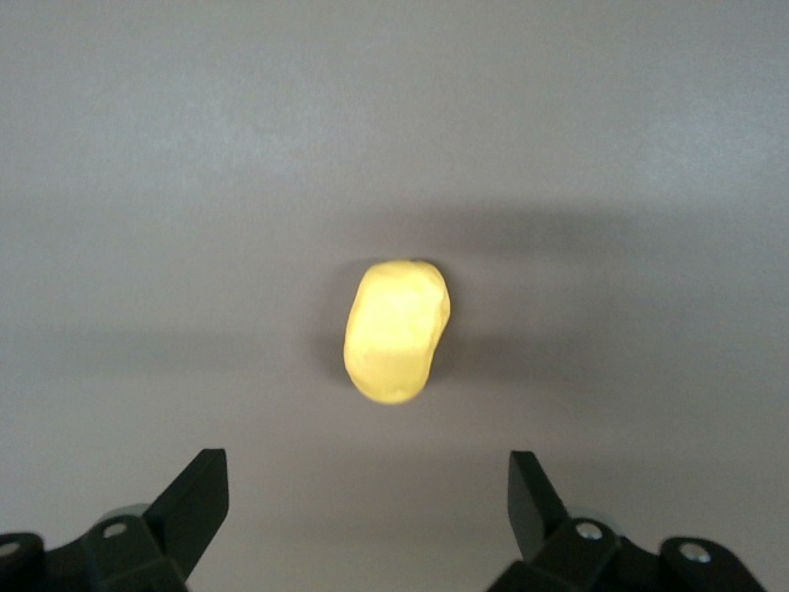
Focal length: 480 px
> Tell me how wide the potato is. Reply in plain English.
Best guess: 5.6cm.
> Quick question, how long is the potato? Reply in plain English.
Around 8.9cm, longest side.
